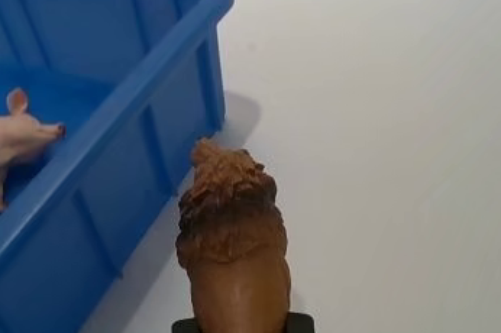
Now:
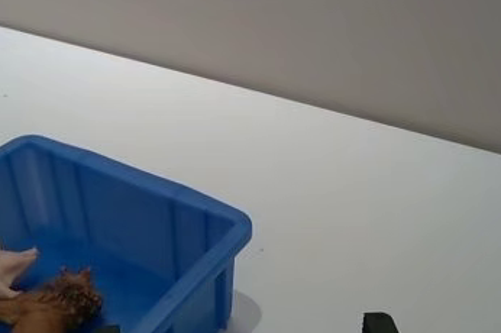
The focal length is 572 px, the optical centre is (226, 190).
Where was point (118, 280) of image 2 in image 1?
[88, 102]
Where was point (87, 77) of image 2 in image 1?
out of view
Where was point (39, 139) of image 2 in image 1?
out of view
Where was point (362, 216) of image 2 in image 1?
out of view
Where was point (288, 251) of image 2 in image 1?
[284, 43]
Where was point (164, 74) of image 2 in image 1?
out of view
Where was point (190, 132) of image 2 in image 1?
out of view
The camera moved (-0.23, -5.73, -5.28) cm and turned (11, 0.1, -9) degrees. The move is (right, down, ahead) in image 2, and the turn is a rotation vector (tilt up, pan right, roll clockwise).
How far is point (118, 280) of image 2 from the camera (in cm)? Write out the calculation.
Same point in image 1: (88, 102)
Lens distortion: small
Without the rotation = (88, 102) rotated by (-11, -0.1, 9) degrees = (96, 192)
Shift in y = 192 - 280 = -88 px
Pixels from centre = 192 - 190 = 2 px
Depth = (focal length * move down - pixels from centre * move ahead) / shift = (572 * (-5.73) - 2 * (-5.28)) / (-88) = (-3277.56 - (-10.56)) / (-88) = -3267 / (-88) = 37.1 cm
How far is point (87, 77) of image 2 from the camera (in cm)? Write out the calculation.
Same point in image 1: out of view, so can't triangulate
Depth by eye ~ 61.8 cm
